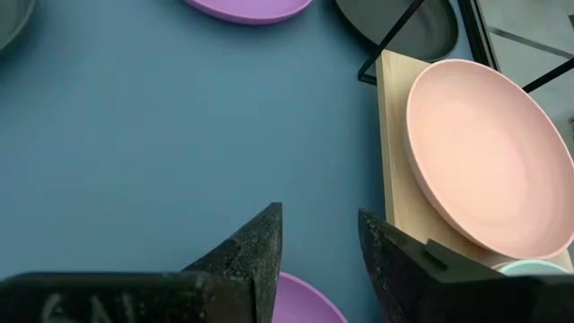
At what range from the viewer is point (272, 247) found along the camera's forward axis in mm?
80

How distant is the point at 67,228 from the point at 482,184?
351 millimetres

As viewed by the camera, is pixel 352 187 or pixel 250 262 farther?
pixel 352 187

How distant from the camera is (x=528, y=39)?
1972 millimetres

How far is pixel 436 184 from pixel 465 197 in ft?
0.107

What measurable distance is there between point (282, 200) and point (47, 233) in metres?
0.174

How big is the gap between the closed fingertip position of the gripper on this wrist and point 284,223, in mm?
148

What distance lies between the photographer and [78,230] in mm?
207

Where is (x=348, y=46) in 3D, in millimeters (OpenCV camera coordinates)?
(72, -139, 344)

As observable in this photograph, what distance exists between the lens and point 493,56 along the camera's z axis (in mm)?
396

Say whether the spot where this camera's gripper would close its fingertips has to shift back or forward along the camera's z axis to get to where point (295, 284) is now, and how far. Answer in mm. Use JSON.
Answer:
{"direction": "forward", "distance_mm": 111}

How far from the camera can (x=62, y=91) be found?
23.3cm

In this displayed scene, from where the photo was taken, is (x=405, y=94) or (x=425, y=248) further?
(x=405, y=94)

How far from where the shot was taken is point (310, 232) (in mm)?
257

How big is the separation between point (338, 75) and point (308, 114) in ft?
0.219

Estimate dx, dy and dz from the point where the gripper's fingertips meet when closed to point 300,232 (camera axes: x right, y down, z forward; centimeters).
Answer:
(0.0, 4.3, 14.5)

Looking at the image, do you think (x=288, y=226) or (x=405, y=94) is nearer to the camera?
(x=288, y=226)

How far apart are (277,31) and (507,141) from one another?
271 mm

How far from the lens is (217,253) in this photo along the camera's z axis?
6.7cm

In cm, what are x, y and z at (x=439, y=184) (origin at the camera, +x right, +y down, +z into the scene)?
(13.6, 1.9, 25.9)

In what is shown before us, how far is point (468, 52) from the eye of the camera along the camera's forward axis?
0.410 meters

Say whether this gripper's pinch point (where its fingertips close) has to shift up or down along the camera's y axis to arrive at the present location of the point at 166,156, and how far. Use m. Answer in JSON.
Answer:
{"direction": "up", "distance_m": 0.024}

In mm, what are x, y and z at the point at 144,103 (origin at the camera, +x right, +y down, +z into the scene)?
(-125, -51, 250)

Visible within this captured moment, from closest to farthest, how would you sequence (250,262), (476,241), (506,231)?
1. (250,262)
2. (476,241)
3. (506,231)

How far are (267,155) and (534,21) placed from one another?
2730 mm

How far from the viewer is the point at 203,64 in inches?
11.01

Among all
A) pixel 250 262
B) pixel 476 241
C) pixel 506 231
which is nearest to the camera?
pixel 250 262
